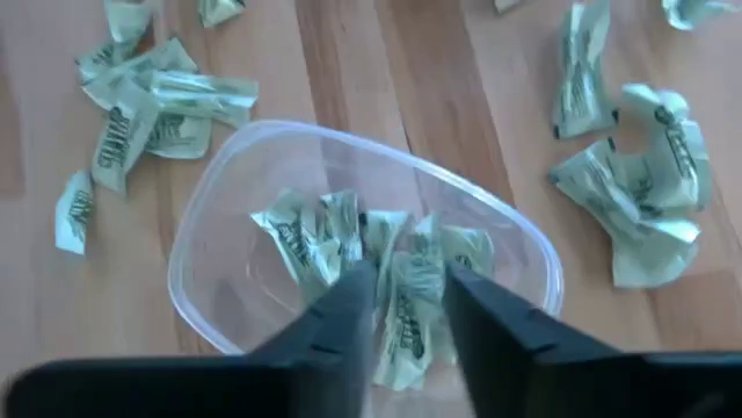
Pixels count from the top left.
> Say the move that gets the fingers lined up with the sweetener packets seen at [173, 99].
Left 4.8 inches, up 1.6 inches
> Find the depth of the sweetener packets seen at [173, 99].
About 8.1 inches
